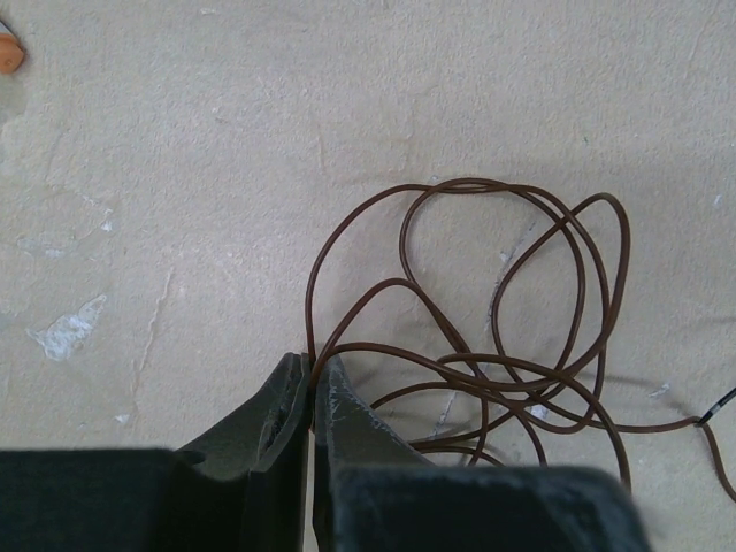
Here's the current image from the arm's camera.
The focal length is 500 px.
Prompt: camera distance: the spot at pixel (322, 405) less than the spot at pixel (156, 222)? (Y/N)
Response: Y

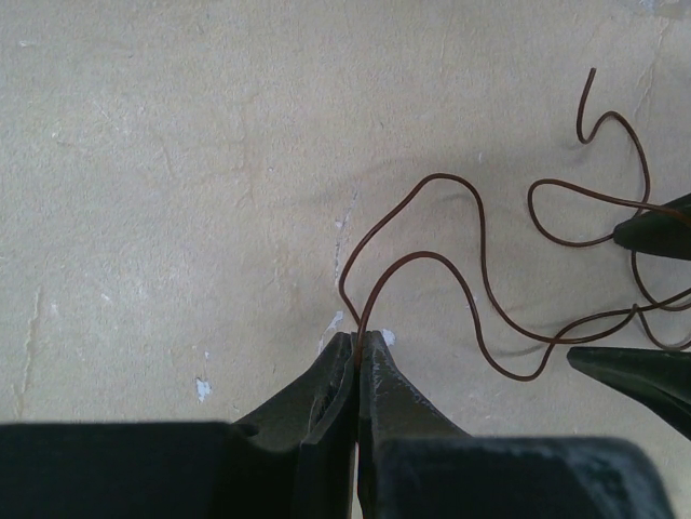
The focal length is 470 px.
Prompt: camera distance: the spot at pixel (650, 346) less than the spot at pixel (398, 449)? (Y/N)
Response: N

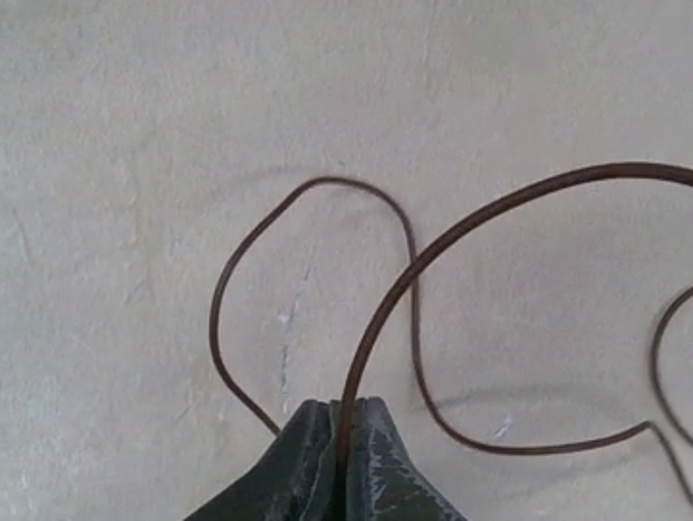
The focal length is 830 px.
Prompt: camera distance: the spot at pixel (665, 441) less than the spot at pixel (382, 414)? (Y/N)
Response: N

